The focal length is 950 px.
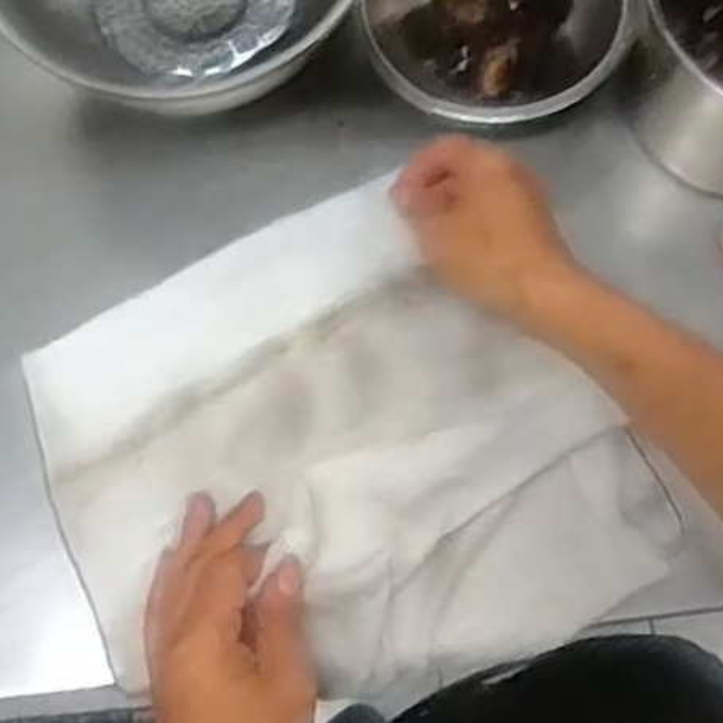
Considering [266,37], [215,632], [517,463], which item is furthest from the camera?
[266,37]

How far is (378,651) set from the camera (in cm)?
51.6

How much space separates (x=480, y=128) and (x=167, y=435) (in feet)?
0.857

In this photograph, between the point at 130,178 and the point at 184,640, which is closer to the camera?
the point at 184,640

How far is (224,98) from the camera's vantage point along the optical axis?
1.778ft

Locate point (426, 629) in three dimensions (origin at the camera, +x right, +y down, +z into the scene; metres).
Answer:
(0.035, 0.141, 0.521)

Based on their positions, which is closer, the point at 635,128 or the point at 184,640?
the point at 184,640

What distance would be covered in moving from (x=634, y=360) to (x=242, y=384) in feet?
0.780

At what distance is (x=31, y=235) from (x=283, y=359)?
0.623ft

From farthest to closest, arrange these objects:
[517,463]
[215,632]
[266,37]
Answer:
1. [266,37]
2. [517,463]
3. [215,632]

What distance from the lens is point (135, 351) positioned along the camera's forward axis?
572 mm

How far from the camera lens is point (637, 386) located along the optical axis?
1.437ft

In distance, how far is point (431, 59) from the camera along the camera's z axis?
611 millimetres

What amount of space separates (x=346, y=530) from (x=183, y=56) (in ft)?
1.037

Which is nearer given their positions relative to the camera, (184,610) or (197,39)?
(184,610)

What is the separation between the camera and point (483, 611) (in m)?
0.523

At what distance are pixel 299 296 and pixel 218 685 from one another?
223mm

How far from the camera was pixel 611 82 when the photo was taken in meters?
0.573

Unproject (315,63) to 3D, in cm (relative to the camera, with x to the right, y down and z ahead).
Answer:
(-3.0, -19.2, 59.8)

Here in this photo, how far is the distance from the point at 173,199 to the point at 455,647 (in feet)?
1.067

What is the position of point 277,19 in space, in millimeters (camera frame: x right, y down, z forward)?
(-56, -225, 609)

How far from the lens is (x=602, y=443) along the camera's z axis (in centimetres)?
52.8

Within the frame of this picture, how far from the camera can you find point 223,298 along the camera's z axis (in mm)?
582
